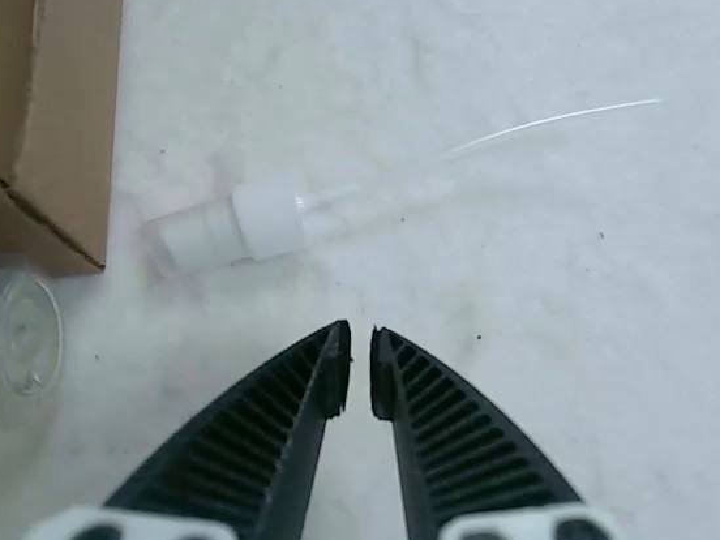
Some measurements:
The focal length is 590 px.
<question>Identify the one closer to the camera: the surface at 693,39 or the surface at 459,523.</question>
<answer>surface at 459,523</answer>
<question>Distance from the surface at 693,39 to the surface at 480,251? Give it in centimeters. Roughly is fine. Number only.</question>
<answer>13</answer>
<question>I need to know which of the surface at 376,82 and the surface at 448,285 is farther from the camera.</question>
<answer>surface at 376,82</answer>
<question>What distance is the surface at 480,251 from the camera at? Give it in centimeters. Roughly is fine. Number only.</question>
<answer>19</answer>
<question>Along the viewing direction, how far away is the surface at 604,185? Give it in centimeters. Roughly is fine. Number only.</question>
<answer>20</answer>
